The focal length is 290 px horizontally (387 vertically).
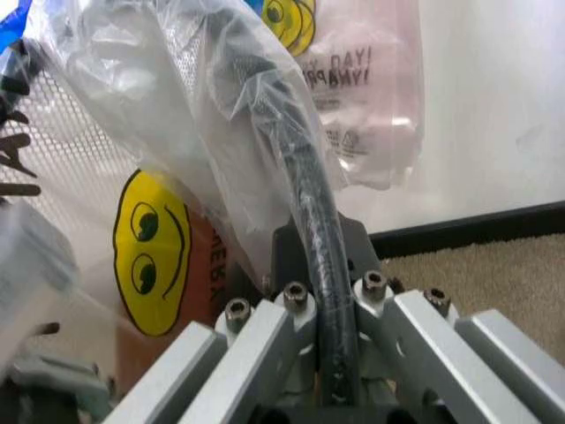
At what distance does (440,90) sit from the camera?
1.304ft

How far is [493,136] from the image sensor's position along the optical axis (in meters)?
0.420

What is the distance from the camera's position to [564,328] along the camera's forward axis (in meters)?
0.400

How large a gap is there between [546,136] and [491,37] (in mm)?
154

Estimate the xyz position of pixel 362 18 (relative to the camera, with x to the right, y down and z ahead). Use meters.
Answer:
(0.088, -0.154, 0.301)

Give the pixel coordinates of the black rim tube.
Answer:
(305, 177)

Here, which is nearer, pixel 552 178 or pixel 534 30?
pixel 534 30

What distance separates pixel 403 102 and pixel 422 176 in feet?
0.593

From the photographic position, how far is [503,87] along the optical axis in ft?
1.269

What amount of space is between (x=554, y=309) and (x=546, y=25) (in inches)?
11.69

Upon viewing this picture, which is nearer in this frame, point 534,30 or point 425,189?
point 534,30

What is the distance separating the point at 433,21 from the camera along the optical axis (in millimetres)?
359

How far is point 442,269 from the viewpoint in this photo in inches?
19.77

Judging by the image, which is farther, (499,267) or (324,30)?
(499,267)

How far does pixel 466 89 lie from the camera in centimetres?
39.4

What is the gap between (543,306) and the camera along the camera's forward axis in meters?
0.424

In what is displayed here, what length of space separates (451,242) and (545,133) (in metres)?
0.179

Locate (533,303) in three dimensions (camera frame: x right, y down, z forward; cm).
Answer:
(38.6, 10.2, 43.0)
